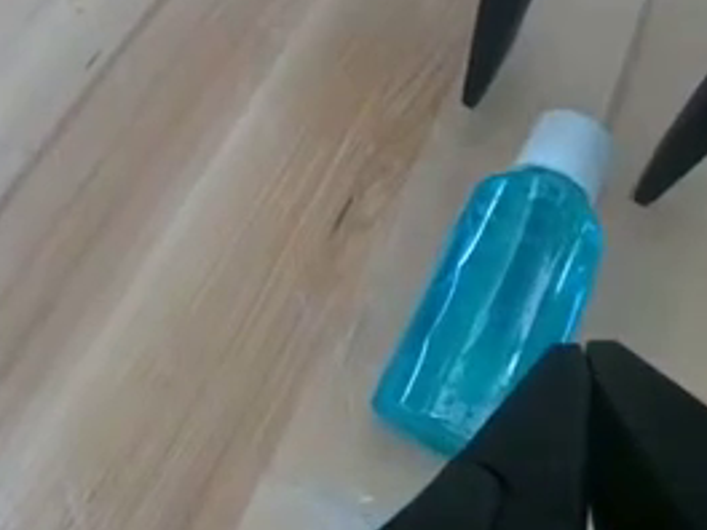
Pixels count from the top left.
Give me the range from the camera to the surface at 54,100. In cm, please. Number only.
21.7
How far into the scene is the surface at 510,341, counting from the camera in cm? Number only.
18.8
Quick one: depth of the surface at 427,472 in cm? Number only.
19.5
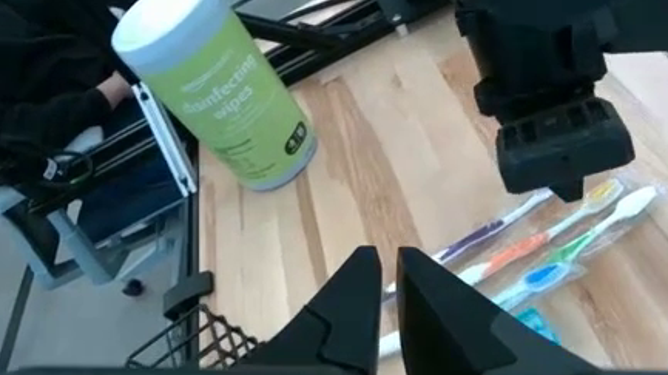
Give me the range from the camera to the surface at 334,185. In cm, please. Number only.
52.7
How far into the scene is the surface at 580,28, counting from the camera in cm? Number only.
24.8
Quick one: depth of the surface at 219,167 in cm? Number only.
63.2
